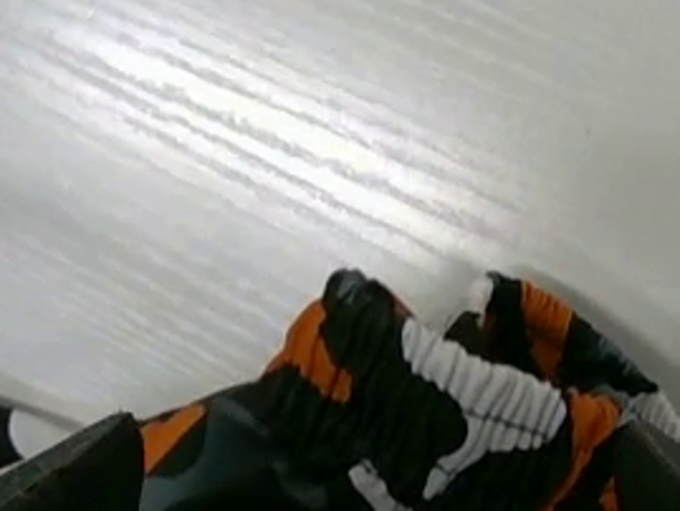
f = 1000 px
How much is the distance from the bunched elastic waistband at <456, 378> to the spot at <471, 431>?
around 9 mm
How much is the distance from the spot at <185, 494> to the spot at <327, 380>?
around 32 mm
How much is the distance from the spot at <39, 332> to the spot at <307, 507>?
around 104 mm
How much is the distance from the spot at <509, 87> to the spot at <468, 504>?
around 95 mm
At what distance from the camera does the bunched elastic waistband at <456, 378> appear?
around 160 mm
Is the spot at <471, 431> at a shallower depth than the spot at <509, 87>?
yes
